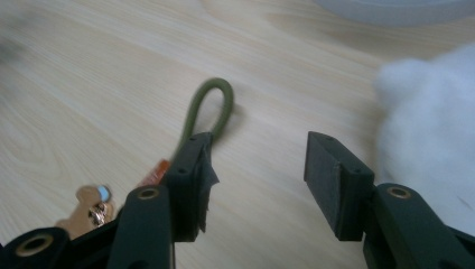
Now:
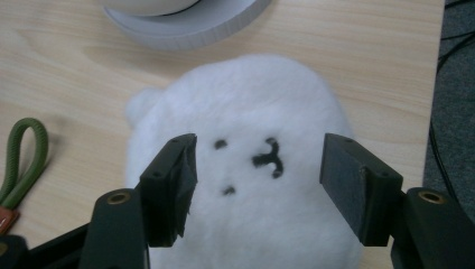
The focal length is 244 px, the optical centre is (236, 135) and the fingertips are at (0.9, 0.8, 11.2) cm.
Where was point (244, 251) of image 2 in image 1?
out of view
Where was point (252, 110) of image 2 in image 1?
out of view
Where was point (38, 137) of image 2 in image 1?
[227, 99]
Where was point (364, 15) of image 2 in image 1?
out of view
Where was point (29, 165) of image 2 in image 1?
[208, 128]
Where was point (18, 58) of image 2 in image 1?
[191, 20]
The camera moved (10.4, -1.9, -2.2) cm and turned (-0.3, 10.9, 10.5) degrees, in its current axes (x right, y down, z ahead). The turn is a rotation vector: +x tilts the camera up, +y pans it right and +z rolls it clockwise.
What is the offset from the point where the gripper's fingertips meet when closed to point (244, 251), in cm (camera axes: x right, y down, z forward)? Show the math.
In image 1: out of view, so can't triangulate
Depth by eye ~ 14.5 cm
Right of the camera = (x - centre x) * depth / focal length = (244 - 236) * 14.5 / 244 = 0.5 cm
Down from the camera = (y - centre y) * depth / focal length = (251 - 135) * 14.5 / 244 = 6.9 cm
Offset = (right, down, depth) - fingertips = (0.5, 6.9, 14.5) - (0.9, 0.8, 11.2) = (-0.4, 6.1, 3.3) cm
Would the fingertips close on that exact spot? no
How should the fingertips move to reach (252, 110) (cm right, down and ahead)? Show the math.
In image 1: out of view, so can't triangulate
Depth by eye ~ 16.9 cm
Right of the camera = (x - centre x) * depth / focal length = (252 - 236) * 16.9 / 244 = 1.1 cm
Down from the camera = (y - centre y) * depth / focal length = (110 - 135) * 16.9 / 244 = -1.7 cm
Offset = (right, down, depth) - fingertips = (1.1, -1.7, 16.9) - (0.9, 0.8, 11.2) = (0.2, -2.5, 5.7) cm
Would the fingertips close on that exact spot? no
